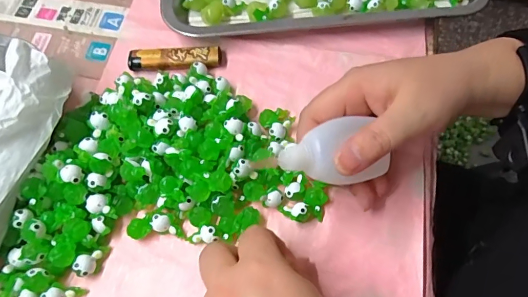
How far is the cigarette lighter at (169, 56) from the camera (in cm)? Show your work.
Edge pixels: (127, 60), (222, 56)
Real size ≈ 8.6 cm
Size in the image = √((222 - 127)² + (60 - 56)²) = 95 px
Focal length ≈ 390 px
Distance from the camera = focal length · real size / size in the image = 390 · 8.6 / 95 = 35.3 cm
